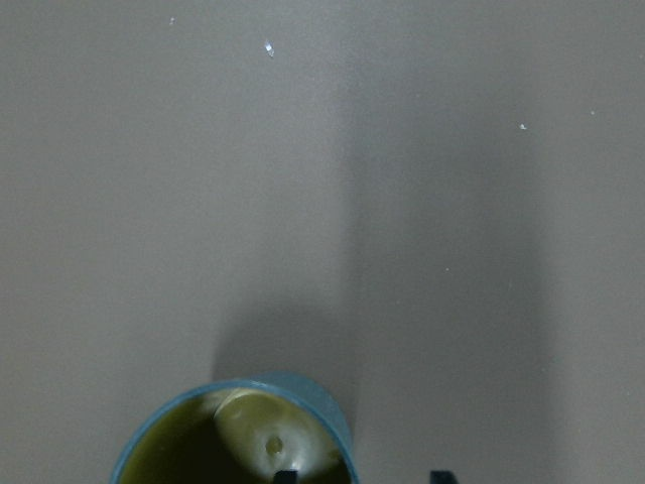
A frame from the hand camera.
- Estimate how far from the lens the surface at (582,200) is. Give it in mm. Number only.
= 262
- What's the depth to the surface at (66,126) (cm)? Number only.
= 28.7
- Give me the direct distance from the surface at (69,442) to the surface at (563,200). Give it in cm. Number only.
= 30.2
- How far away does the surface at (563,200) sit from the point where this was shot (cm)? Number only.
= 26.2
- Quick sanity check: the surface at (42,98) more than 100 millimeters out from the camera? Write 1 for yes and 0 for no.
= 1
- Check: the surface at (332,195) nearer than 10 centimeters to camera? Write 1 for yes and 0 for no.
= 0
